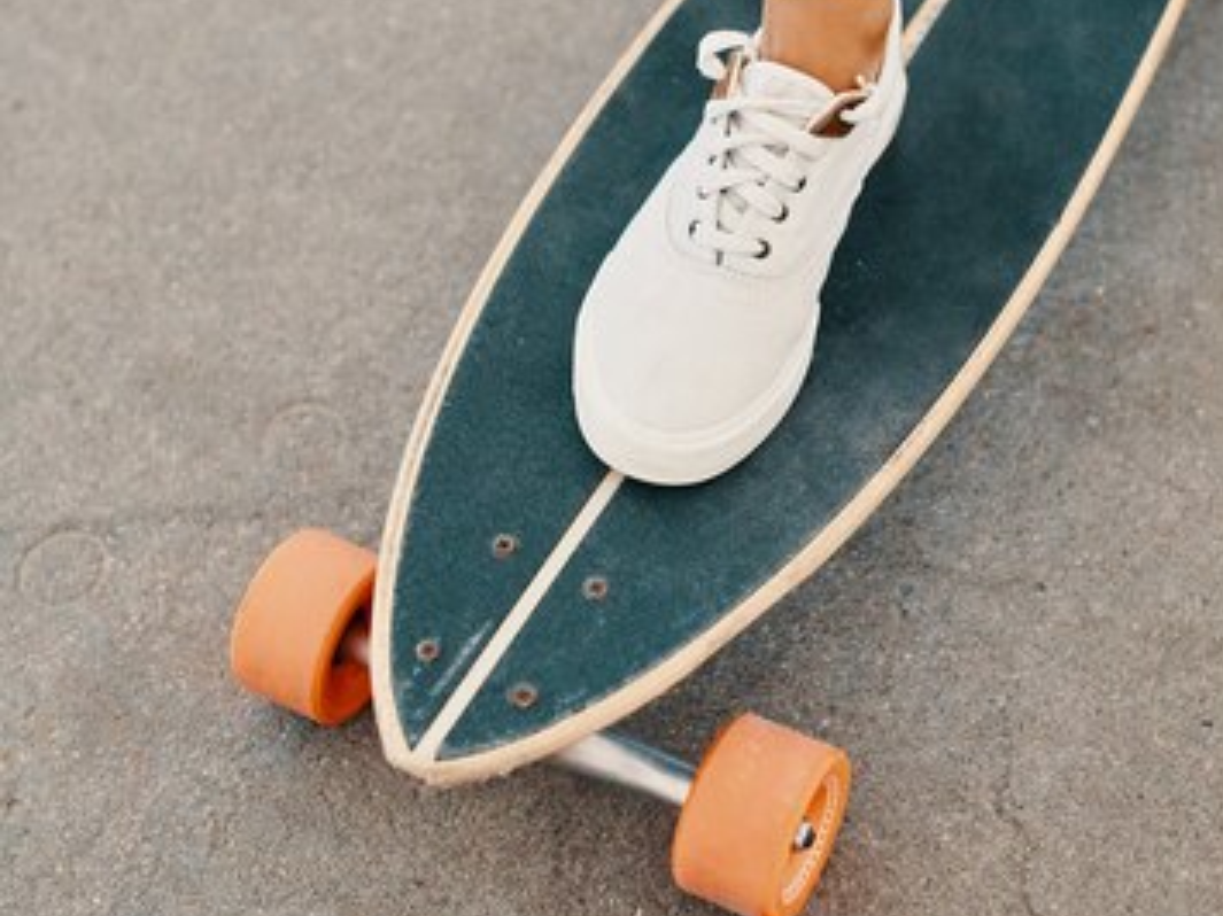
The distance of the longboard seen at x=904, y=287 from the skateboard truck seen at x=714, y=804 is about 0.237 meters.
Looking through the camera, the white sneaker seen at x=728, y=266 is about 1.061 meters away.
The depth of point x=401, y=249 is 1.229 meters.
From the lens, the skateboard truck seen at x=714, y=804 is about 0.990 meters away.
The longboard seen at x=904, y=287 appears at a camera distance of 1.116 meters.
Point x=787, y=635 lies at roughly 1.100 meters from the camera.
